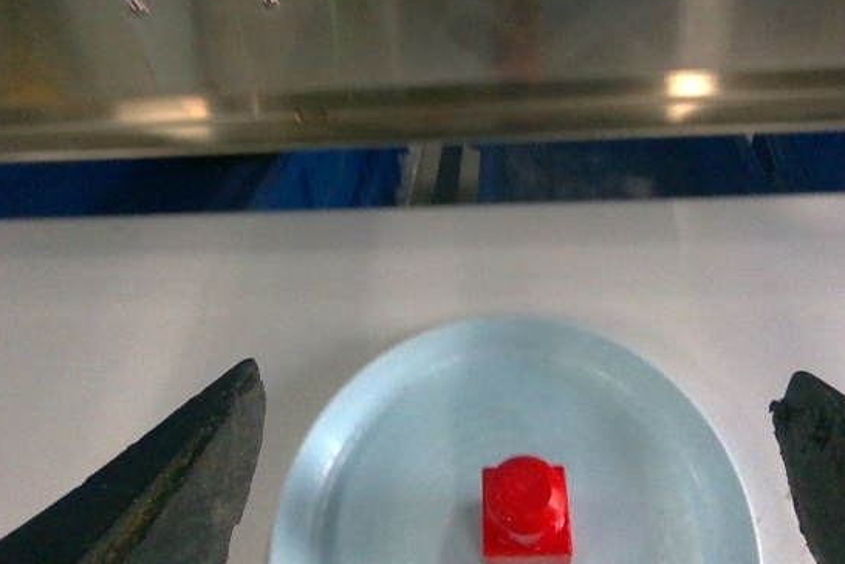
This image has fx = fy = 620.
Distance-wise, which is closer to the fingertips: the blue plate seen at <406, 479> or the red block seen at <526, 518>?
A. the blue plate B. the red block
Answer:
B
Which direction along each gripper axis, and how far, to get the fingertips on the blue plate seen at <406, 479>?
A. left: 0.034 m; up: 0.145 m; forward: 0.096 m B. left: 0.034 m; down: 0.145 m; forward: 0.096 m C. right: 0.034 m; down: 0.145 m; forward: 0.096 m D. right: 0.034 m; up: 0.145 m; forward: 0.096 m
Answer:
B
